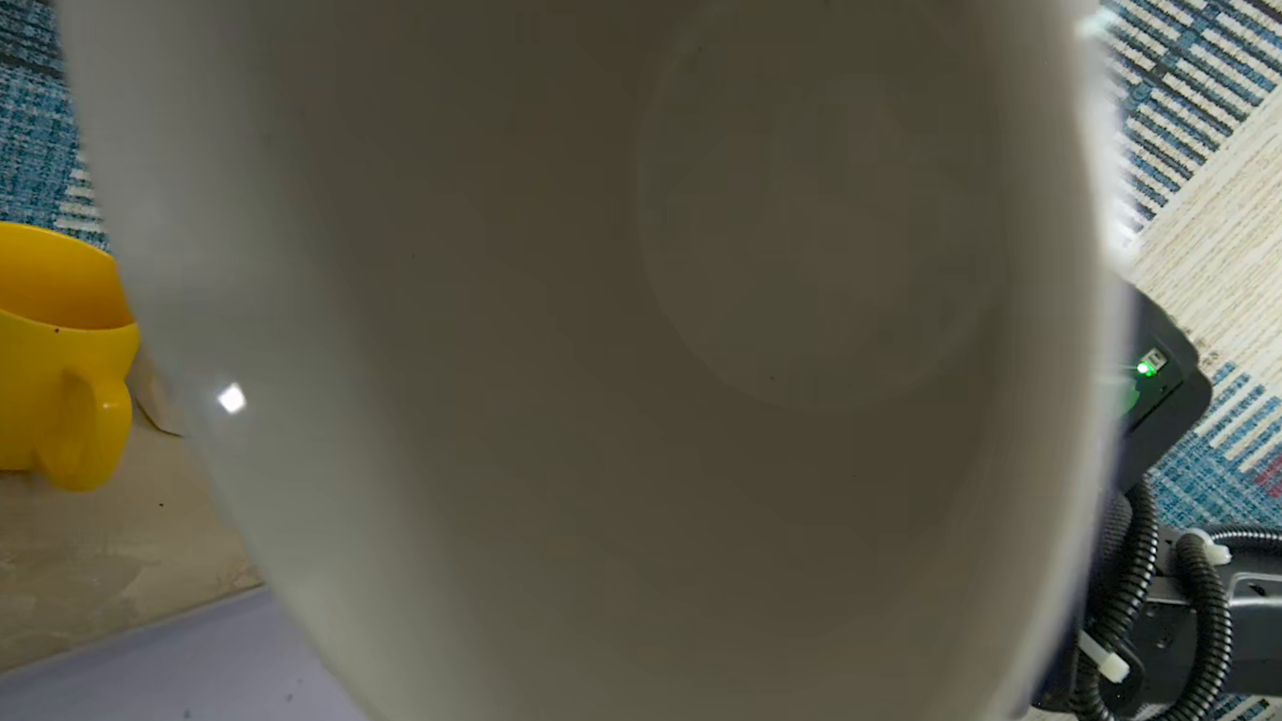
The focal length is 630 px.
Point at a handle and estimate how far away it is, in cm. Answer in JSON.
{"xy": [83, 445], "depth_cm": 31.5}
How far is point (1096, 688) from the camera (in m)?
0.238
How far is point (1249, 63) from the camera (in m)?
0.543
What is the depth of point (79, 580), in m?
0.322
